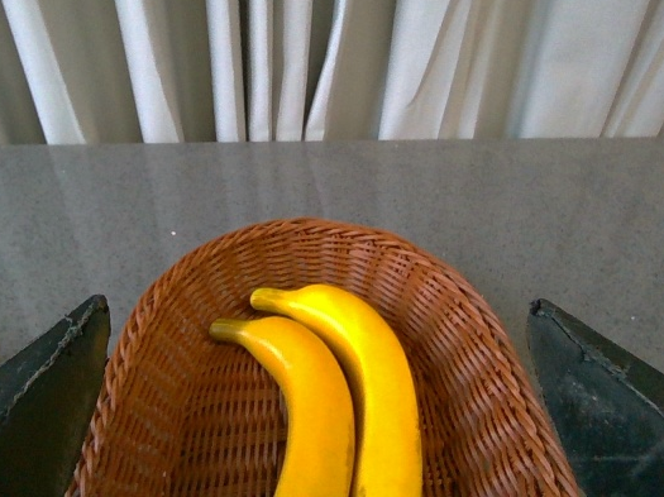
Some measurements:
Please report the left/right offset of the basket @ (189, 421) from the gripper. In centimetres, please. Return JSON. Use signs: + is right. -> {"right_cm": -6.5}
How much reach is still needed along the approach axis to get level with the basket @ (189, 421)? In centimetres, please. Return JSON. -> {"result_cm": 13.1}
